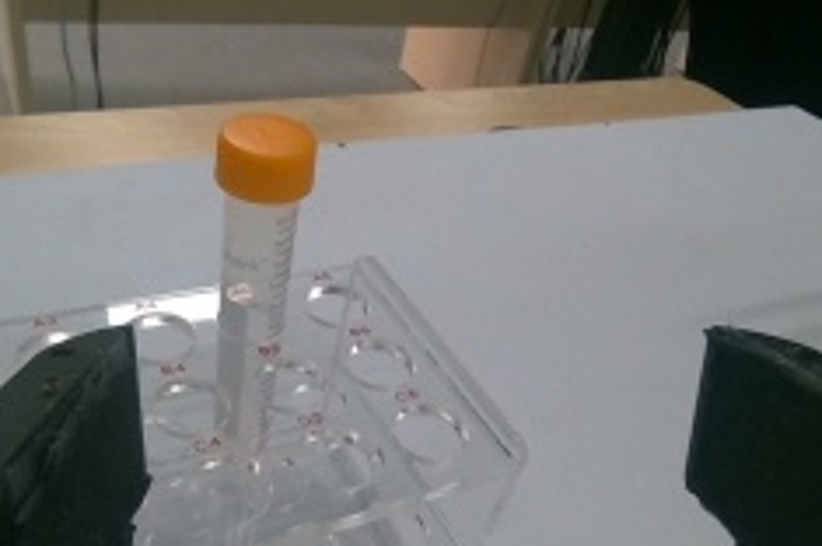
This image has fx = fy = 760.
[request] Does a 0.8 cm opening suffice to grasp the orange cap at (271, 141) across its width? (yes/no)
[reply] No.
